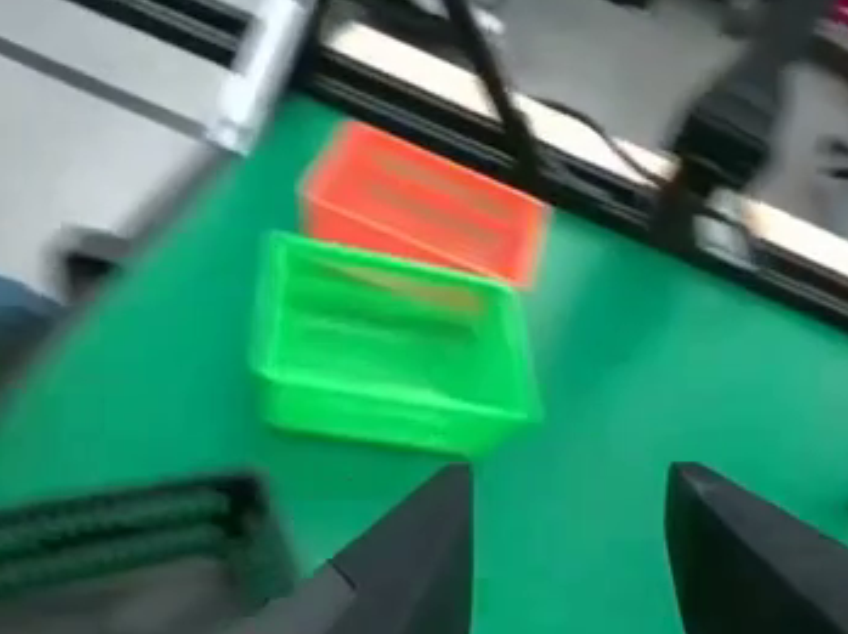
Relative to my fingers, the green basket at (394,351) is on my left.
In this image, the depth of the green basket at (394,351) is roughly 20.1 inches.
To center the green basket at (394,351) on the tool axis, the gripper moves 2.9 inches to the left and 4.6 inches down.
